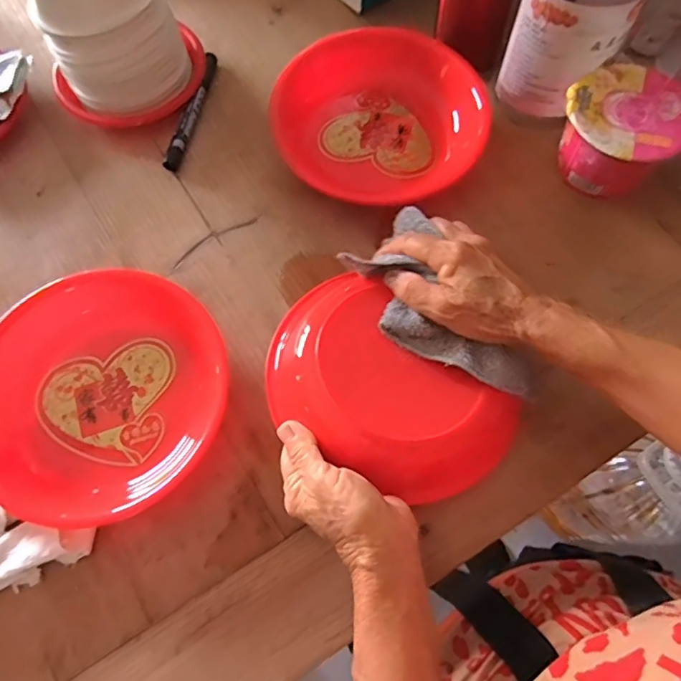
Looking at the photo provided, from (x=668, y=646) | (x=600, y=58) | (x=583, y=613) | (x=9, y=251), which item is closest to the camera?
(x=668, y=646)

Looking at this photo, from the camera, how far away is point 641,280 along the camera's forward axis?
0.45 metres

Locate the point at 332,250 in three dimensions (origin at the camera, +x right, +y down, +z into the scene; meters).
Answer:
(-0.007, -0.079, 0.471)

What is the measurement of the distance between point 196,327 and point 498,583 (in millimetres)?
308

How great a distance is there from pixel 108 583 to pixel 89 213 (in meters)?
0.32

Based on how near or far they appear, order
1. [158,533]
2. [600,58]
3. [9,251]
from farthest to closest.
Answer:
[9,251] → [600,58] → [158,533]

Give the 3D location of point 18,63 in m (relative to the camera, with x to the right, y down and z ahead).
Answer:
(-0.306, -0.263, 0.511)

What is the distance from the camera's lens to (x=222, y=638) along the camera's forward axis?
1.219ft

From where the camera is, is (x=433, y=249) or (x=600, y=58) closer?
(x=433, y=249)

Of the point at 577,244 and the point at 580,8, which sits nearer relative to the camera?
the point at 580,8

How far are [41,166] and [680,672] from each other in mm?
596

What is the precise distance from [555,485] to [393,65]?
39.3cm

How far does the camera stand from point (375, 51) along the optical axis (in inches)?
19.41

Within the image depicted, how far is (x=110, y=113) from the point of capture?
0.51 metres

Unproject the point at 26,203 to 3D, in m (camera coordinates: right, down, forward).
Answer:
(-0.287, -0.125, 0.492)

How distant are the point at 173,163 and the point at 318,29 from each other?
0.701ft

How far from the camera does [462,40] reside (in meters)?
0.51

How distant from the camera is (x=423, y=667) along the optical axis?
0.31 meters

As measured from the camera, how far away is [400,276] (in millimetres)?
389

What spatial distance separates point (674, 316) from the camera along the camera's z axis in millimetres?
445

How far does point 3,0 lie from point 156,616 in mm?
640

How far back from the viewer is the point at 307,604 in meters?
0.38

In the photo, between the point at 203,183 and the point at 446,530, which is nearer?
the point at 446,530
